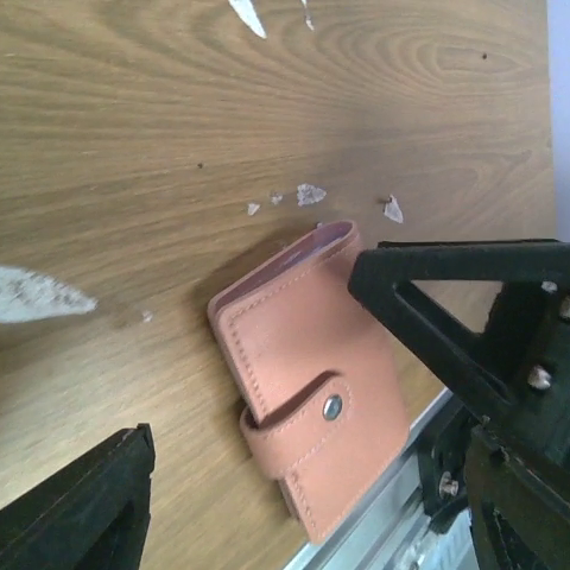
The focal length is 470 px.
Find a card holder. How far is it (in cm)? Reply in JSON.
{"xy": [308, 355], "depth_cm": 16.5}
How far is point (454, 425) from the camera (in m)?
0.29
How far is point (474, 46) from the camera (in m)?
0.31
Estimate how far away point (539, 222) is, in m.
0.45
